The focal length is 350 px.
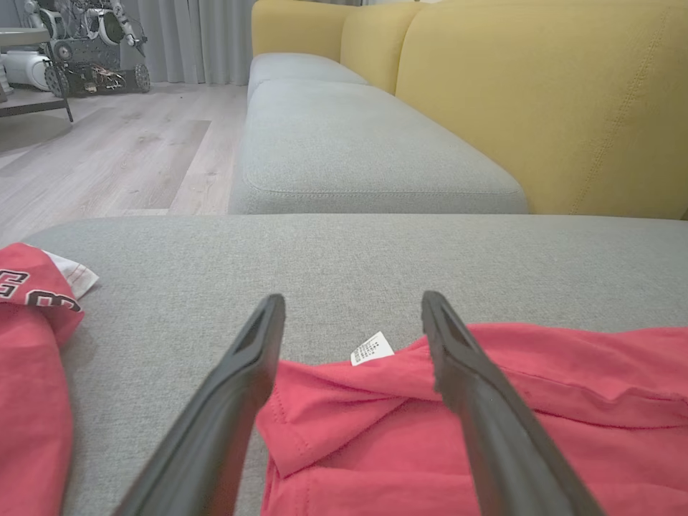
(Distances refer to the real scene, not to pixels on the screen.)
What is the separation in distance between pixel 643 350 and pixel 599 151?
20.28 inches

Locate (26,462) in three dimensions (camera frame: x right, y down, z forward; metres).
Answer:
(-0.144, 0.092, 0.148)

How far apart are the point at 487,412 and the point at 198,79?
3.94 meters

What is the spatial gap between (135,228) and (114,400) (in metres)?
0.24

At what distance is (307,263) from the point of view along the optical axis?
12.78 inches

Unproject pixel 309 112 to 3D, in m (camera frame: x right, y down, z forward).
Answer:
(-0.085, -0.366, 0.897)

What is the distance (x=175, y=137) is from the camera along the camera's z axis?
1889mm

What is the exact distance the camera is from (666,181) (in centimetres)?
62.4

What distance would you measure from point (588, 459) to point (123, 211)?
1.35 meters

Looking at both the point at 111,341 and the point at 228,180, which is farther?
the point at 228,180

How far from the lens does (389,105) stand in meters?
1.08

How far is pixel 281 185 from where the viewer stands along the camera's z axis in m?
0.59

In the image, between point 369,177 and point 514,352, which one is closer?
point 514,352

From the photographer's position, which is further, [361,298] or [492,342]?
[361,298]

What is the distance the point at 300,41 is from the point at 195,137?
122.6 centimetres

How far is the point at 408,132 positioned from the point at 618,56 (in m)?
0.40

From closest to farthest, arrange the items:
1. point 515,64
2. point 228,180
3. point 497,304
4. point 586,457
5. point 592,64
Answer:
point 586,457
point 497,304
point 592,64
point 515,64
point 228,180

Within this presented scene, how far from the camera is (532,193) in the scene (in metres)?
0.73

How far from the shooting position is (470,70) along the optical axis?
3.125ft

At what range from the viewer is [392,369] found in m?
0.19

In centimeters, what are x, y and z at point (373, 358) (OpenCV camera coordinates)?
(1.7, 6.0, 20.5)

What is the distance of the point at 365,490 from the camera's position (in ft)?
0.50

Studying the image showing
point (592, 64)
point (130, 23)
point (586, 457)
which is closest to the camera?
point (586, 457)
